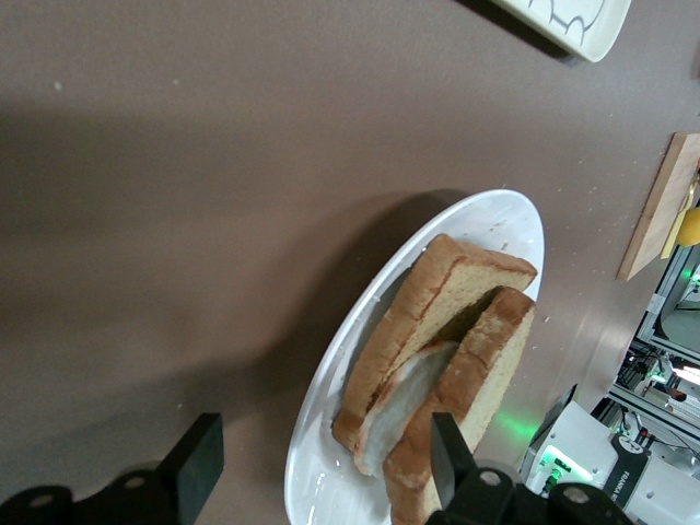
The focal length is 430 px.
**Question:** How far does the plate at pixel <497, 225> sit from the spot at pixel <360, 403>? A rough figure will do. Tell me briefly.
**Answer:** 12 centimeters or so.

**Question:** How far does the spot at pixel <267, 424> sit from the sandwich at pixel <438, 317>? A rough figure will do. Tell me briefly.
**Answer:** 10 centimeters or so.

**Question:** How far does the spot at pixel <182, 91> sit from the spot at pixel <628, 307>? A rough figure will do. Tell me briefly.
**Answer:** 106 centimeters or so.

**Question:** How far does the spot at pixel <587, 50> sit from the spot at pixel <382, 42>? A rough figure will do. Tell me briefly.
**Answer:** 19 centimeters or so.

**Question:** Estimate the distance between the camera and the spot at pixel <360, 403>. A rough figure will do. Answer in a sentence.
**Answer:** The spot at pixel <360, 403> sits about 21 centimeters away.

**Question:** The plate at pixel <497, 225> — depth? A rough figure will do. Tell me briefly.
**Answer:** 23 centimeters, roughly.

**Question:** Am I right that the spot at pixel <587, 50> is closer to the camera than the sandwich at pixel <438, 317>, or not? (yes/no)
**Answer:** No

